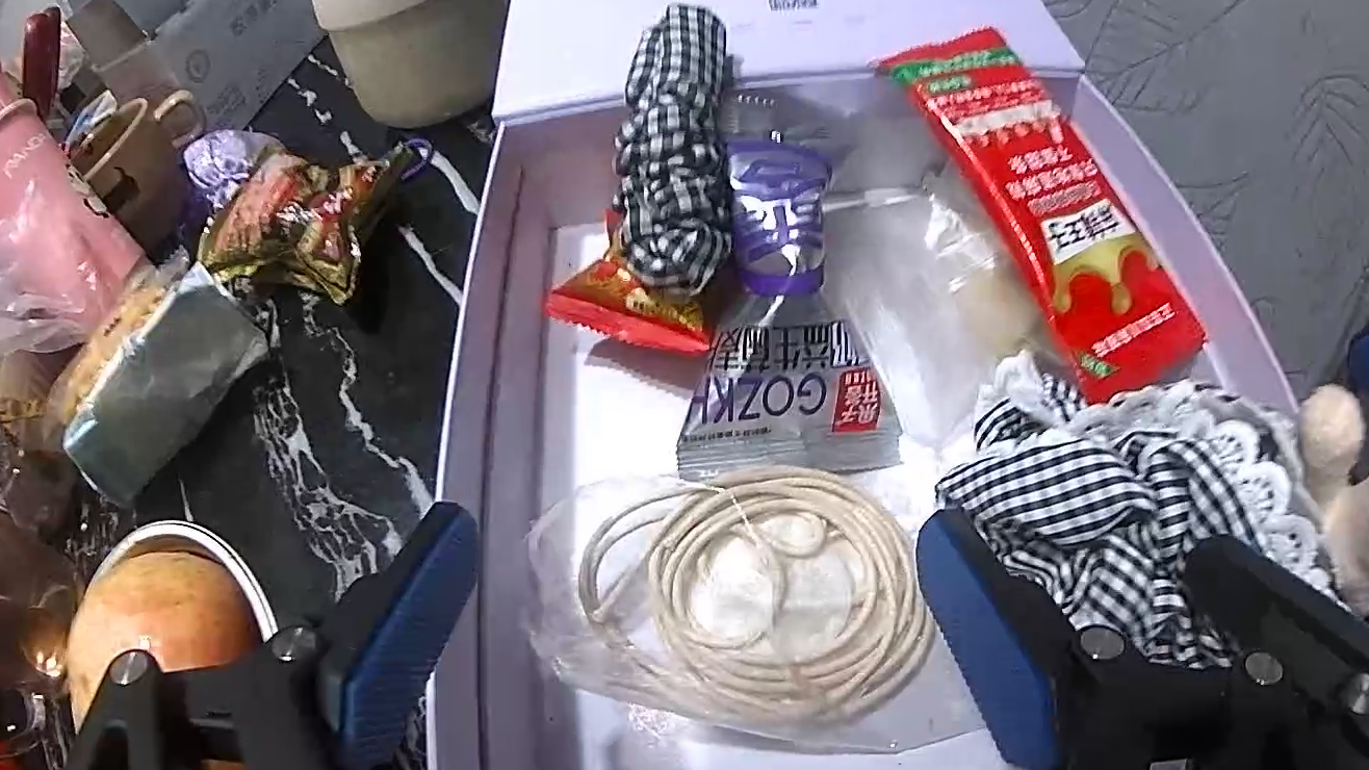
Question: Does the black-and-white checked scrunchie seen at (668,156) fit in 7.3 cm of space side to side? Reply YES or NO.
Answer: YES

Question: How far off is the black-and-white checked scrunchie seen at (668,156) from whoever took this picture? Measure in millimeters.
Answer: 166 mm

